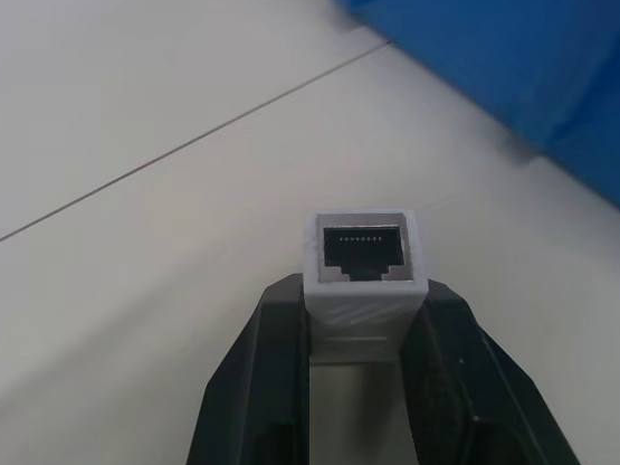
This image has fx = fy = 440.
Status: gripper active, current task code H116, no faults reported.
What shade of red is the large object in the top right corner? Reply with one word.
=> Blue
Is it the point at (x=521, y=398) or the point at (x=495, y=148) that's farther from the camera?
=> point at (x=495, y=148)
distance from camera to the point at (x=181, y=169) (mm)? Leave out the unit.
=> 141
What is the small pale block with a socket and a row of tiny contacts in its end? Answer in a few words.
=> An Ethernet coupler
i need the depth for the white coupler at (x=364, y=272)
In mm, please. Leave out the unit.
=> 78
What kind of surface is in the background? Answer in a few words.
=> A plain white surface
For the point at (x=126, y=391) and the point at (x=167, y=256), whose distance to the camera is larger?
=> point at (x=167, y=256)
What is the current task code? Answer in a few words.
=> H116
